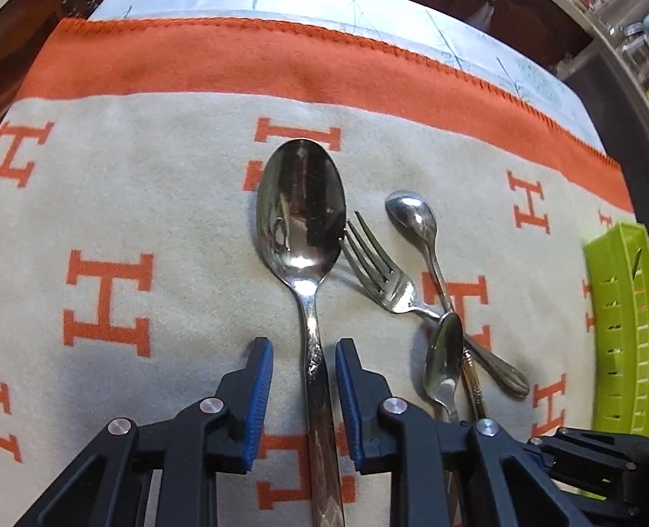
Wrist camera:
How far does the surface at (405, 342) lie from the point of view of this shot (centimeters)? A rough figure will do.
14 centimeters.

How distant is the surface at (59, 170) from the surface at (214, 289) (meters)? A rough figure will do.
0.11 meters.

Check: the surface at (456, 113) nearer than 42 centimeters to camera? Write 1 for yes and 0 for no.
1

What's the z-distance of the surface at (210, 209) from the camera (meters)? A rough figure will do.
0.13 meters.

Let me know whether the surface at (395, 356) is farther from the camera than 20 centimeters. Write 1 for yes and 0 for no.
0

